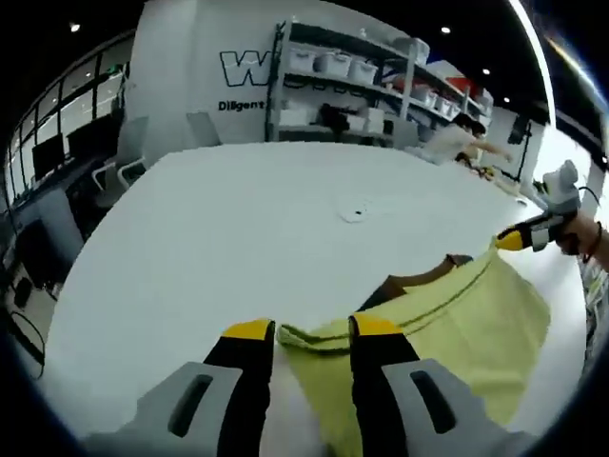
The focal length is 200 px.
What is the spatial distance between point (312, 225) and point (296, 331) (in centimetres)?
16.7

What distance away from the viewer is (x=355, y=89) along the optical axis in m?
2.255

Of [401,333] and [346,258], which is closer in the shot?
[401,333]

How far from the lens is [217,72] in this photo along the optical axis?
5.173 ft

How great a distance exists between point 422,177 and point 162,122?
2.323m

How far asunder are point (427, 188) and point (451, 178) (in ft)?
1.087

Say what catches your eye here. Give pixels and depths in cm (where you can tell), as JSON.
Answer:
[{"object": "pale yellow garment", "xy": [457, 314], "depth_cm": 15.2}, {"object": "person", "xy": [457, 143]}, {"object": "white table", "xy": [219, 248], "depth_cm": 22.2}]

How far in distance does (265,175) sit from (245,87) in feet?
6.991

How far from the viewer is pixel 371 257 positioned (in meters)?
0.230

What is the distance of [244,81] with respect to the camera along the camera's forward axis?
1.766 m

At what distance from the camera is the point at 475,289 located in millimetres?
177

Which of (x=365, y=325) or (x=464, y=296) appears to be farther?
(x=464, y=296)

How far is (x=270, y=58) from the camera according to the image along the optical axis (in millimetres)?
1697

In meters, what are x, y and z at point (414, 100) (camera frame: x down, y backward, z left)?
(-1.644, -1.960, -1.357)

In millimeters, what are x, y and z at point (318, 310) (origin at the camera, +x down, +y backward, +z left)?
(72, -166, -8)

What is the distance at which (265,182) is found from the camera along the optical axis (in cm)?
39.3

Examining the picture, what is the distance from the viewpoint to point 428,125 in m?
2.873

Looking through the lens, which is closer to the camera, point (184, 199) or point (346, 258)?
point (346, 258)
